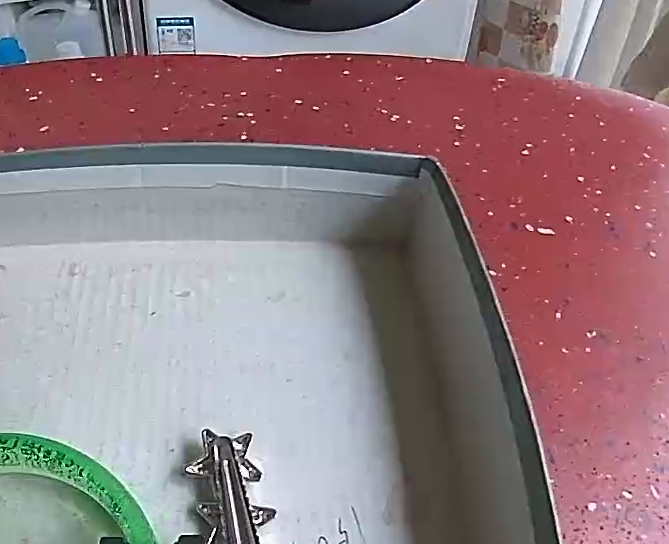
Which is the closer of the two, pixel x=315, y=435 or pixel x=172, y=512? pixel x=172, y=512
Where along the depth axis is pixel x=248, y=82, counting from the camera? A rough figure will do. ~272mm
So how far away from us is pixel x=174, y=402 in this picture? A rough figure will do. ~148mm
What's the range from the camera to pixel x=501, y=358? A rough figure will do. ~137mm
